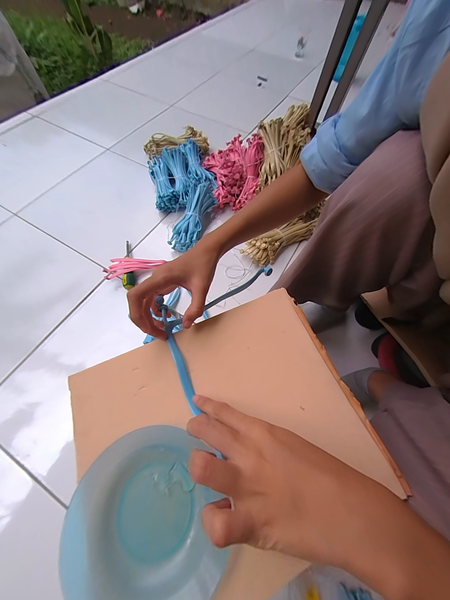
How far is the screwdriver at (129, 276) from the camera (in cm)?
57.9
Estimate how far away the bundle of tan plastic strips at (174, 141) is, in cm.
77.4
